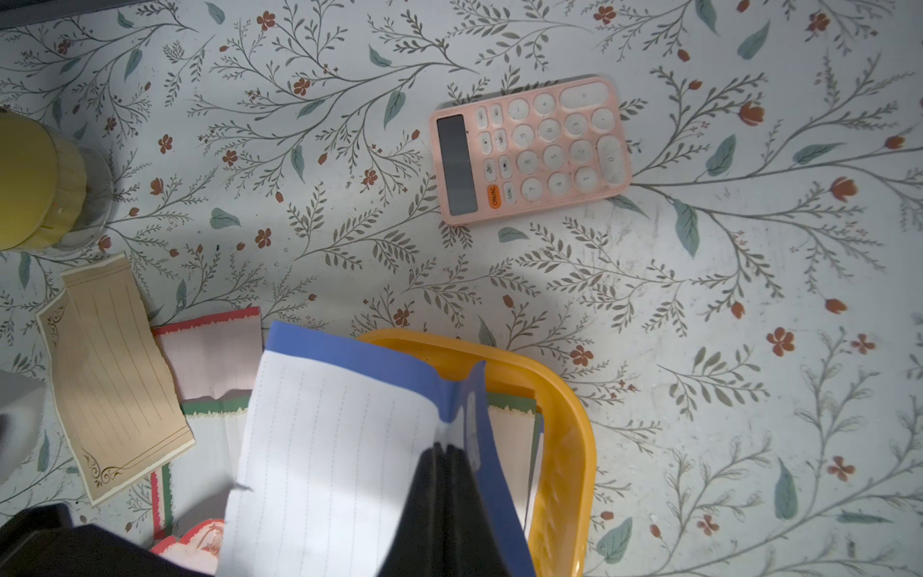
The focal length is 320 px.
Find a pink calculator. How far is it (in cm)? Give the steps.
Location: (530, 151)
Edges: (436, 169), (622, 132)
Apparent size = sqrt((622 - 436)**2 + (169 - 132)**2) = 190 px
Real size ~ 14.0 cm
Depth = focal length * real size / apparent size = 320 * 14.0 / 190 = 23.6 cm
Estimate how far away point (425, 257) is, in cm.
26.1
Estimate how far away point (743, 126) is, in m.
0.233
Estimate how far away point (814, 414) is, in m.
0.213
